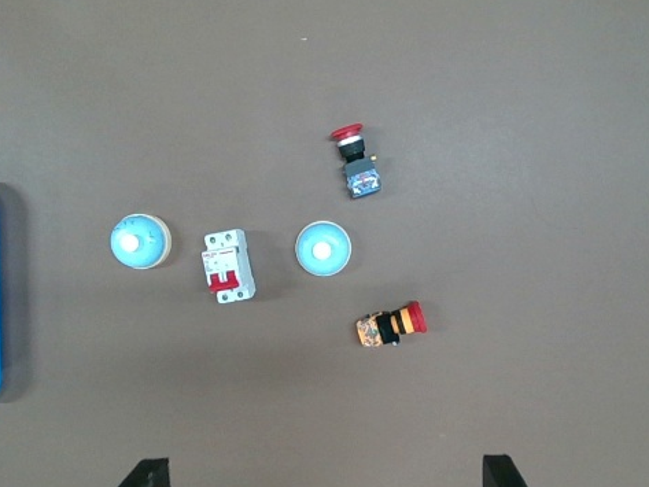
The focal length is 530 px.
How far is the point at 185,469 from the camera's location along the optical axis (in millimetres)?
656

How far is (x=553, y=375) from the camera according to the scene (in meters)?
0.618

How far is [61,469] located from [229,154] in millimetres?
445

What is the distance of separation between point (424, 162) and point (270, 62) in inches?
8.17

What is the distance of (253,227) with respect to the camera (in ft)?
2.066

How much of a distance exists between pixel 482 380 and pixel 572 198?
0.792 feet

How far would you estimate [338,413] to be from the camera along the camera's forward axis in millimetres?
638

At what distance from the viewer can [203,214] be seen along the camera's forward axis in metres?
0.632

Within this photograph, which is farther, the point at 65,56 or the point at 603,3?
the point at 65,56

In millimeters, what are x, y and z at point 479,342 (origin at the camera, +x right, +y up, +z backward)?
(186, -119, -621)

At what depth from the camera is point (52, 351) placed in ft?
2.151

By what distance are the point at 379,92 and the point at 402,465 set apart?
449mm

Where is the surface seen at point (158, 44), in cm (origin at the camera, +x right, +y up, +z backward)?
(-18.6, 22.3, -62.2)

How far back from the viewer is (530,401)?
0.622m

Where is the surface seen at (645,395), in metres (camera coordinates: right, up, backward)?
(0.394, -0.186, -0.612)

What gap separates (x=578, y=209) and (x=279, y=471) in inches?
18.93

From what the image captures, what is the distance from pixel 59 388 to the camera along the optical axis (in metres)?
0.658

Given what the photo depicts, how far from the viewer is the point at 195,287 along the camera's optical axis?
2.096ft

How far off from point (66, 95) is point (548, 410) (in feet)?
2.227

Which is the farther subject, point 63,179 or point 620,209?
point 63,179
